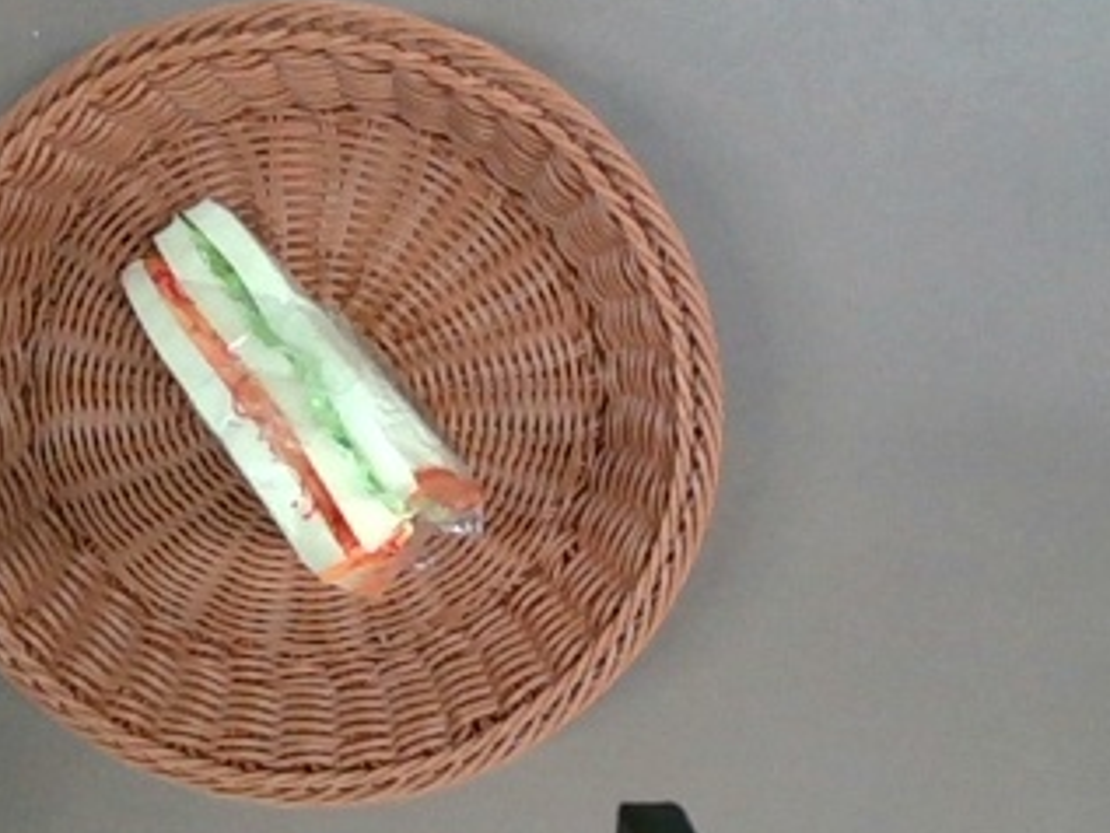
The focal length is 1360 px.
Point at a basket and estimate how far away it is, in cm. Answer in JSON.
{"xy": [64, 516], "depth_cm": 53.1}
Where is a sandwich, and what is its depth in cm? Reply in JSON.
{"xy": [299, 400], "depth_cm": 42.7}
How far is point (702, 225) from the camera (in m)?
0.513
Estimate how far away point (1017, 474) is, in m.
0.534
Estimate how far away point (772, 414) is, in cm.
53.0
